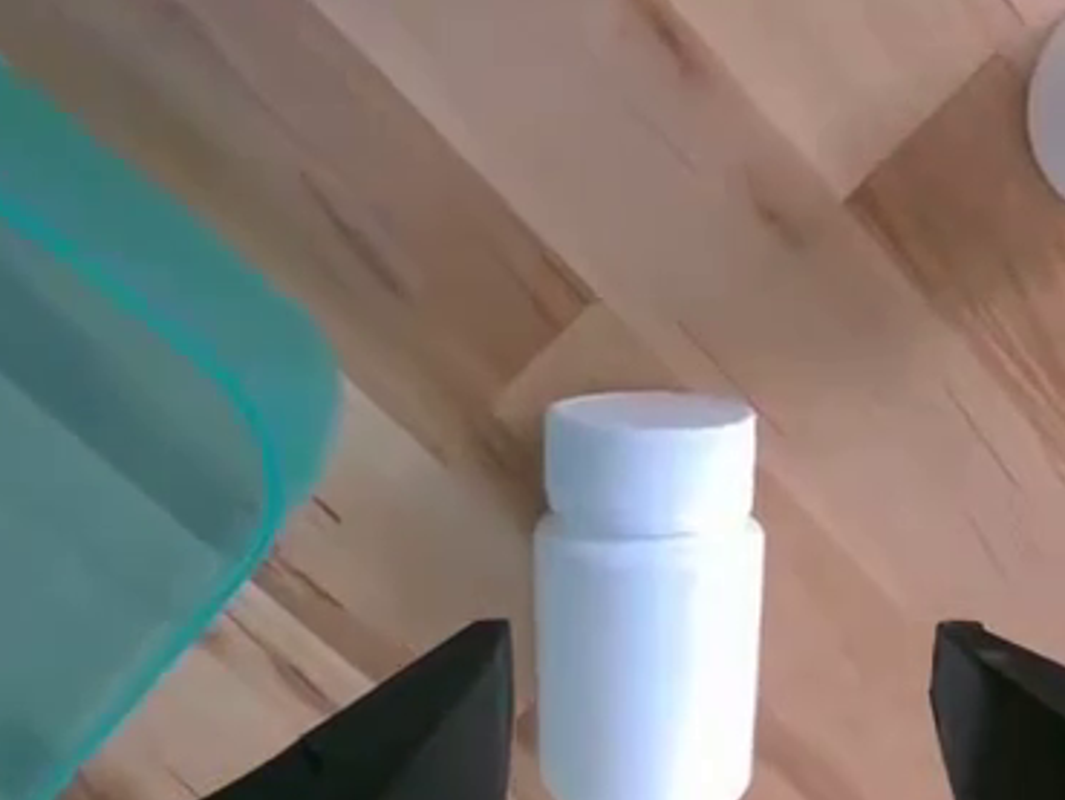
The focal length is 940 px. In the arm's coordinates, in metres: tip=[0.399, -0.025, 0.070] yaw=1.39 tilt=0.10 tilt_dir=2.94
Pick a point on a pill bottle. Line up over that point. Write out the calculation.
Pill bottle: pixel (645, 610)
Spot straight below the gripper: (716, 541)
Offset right in the image ≈ -0.011 m
Offset up in the image ≈ -0.010 m
Image right, in the arm's axes = (cos(yaw), sin(yaw)) = (cos(1.39), sin(1.39)) = (0.180, 0.984)
Image up, in the arm's axes = (-sin(yaw), cos(yaw)) = (-0.984, 0.180)
Move = offset right × image right + offset up × image up = -0.011 × (0.180, 0.984) + (-0.010) × (-0.984, 0.180) = (0.008, -0.013) m
Goal = tip + move = (0.399, -0.025) + (0.008, -0.013) = (0.407, -0.038) m
Length of the move = √(0.008² + (-0.013)²) = 0.015 m
Already lined up (within 0.02 m)? 0.015 < 0.02, so yes
